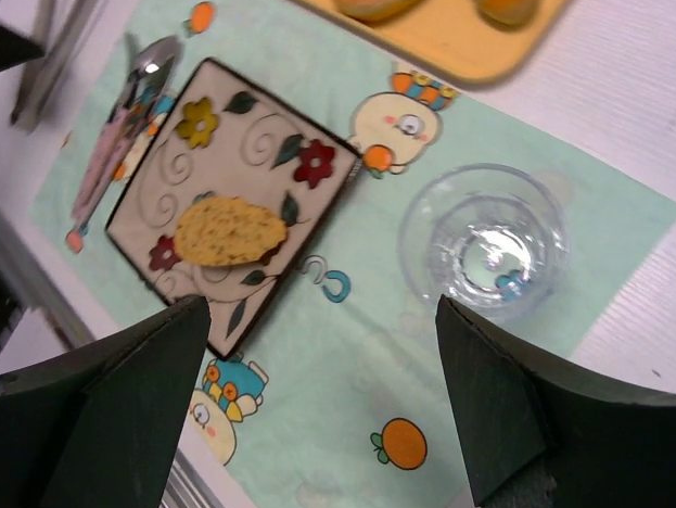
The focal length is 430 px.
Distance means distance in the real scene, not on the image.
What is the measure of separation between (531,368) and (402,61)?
31.4cm

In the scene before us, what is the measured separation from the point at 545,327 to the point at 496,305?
33mm

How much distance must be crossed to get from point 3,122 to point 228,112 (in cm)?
41.0

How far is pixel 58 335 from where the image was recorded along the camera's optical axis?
481 mm

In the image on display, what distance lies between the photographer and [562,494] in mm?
72

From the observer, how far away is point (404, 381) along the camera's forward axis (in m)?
0.309

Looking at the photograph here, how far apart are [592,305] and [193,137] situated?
1.202 feet

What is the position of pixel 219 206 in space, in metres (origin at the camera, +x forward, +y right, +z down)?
(0.365, -0.101, -0.040)

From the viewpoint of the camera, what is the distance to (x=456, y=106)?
31.8 centimetres

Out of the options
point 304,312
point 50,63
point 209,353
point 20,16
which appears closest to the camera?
point 304,312

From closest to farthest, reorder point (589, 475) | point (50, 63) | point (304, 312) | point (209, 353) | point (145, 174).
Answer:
1. point (589, 475)
2. point (304, 312)
3. point (209, 353)
4. point (145, 174)
5. point (50, 63)

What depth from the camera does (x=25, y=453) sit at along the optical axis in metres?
0.061

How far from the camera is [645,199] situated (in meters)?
0.261

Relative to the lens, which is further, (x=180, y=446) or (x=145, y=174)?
(x=145, y=174)

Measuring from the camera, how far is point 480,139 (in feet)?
1.011

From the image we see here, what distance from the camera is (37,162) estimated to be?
0.541m

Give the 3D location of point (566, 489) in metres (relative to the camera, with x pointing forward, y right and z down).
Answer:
(0.070, 0.039, 0.040)

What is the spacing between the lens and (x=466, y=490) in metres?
0.282

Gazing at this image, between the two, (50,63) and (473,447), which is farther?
(50,63)

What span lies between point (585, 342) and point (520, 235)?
0.259 feet

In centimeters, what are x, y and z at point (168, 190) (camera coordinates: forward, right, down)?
(42.0, -16.7, -6.3)

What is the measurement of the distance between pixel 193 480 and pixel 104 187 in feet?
1.057

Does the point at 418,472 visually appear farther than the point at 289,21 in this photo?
No
